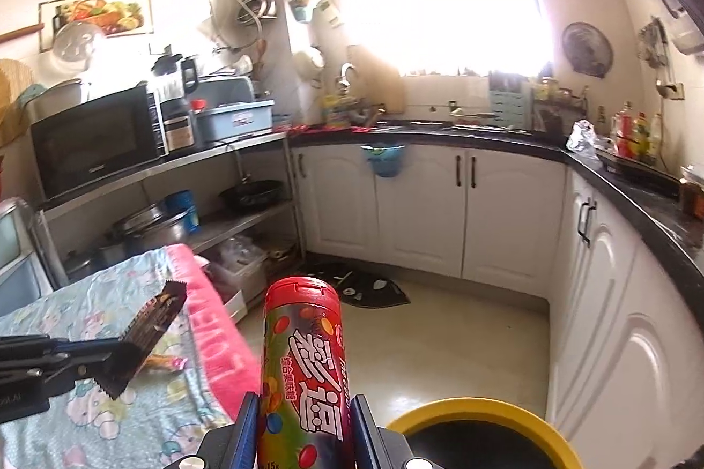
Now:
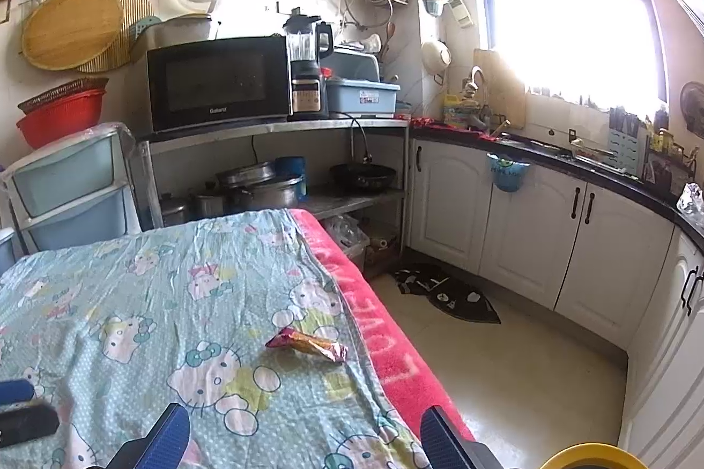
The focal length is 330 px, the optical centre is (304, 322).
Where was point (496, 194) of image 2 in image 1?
[380, 182]
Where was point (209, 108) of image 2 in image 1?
[89, 168]
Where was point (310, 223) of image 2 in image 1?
[182, 256]
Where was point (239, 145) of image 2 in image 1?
[130, 191]
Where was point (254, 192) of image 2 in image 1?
[145, 234]
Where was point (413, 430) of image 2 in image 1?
[229, 414]
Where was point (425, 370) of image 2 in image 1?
[251, 363]
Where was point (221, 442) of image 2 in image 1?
[96, 447]
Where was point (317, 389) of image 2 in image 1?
[162, 396]
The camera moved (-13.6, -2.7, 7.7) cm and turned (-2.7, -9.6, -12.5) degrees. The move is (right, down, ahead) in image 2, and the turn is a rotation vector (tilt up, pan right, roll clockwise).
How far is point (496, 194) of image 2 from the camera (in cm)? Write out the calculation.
In image 1: (380, 182)
Lens distortion: too large to triangulate
Estimated depth ~ 114.8 cm
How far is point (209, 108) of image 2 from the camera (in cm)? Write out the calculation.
In image 1: (89, 168)
Lens distortion: too large to triangulate
Estimated depth ~ 73.7 cm
